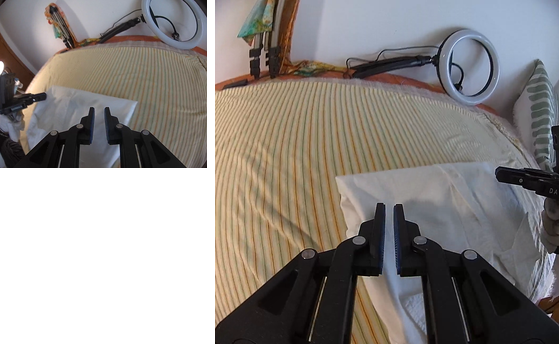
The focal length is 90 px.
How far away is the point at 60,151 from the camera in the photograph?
52 millimetres

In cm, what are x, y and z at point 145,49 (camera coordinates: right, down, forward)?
(12.7, -10.5, 21.7)

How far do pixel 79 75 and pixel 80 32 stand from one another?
309 millimetres

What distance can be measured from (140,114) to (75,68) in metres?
0.242

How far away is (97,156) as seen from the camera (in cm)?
9.6

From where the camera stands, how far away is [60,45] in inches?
20.52

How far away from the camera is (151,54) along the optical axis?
200 millimetres

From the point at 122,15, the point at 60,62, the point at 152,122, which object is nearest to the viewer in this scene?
the point at 152,122

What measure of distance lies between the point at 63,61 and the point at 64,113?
28.7 centimetres

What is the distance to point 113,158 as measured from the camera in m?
0.090

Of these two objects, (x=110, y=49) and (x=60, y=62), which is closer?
(x=110, y=49)

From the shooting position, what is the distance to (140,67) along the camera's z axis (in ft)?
0.622

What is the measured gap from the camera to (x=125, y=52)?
0.234 meters

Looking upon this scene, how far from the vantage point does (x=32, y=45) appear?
22.66 inches

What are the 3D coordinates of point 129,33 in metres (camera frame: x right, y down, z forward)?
(0.118, -0.224, 0.315)

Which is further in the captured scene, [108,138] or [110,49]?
[110,49]

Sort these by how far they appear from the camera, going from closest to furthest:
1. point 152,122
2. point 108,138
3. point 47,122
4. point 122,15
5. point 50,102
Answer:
point 108,138 < point 152,122 < point 47,122 < point 50,102 < point 122,15

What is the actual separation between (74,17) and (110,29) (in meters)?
0.200

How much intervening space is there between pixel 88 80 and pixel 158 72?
6.91 inches

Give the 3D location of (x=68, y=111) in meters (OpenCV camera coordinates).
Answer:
(-0.074, 0.057, 0.162)

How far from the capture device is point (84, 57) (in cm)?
30.7

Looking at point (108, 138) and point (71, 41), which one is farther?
point (71, 41)

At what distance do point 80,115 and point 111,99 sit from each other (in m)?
0.064
